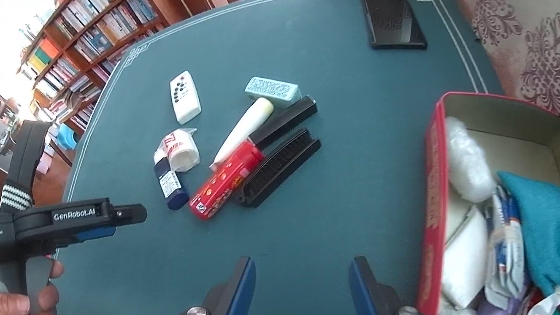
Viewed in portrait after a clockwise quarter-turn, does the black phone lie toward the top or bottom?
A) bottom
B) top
A) bottom
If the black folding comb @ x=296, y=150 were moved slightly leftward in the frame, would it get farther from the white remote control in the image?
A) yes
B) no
B) no
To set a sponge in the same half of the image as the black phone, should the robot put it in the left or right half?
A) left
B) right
B) right
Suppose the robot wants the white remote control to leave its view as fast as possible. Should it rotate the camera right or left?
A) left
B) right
B) right
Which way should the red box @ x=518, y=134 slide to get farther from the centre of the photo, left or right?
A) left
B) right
B) right
